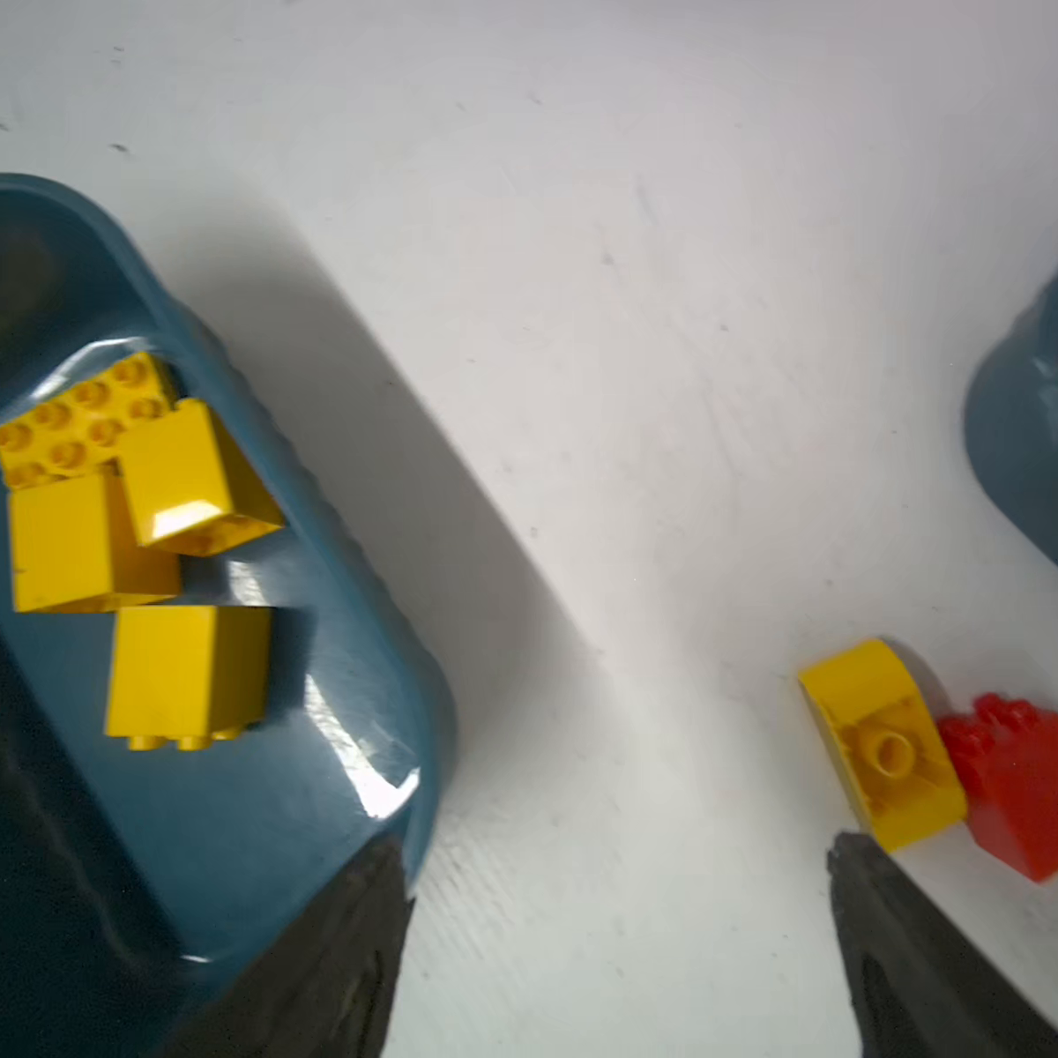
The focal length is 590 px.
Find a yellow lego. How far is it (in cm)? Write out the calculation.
Location: (885, 747)
Opposite edges: (837, 765), (933, 722)
Span in pixels = √((933 - 837)² + (765 - 722)²) = 105 px
Physical span ≈ 3.4 cm
Distance from the camera = focal length · physical span / span in pixels = 590 · 3.4 / 105 = 19.1 cm
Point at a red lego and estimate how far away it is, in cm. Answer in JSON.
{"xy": [1044, 821], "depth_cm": 18.2}
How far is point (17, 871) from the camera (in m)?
0.195
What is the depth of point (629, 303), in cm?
23.9
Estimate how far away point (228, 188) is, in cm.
24.9
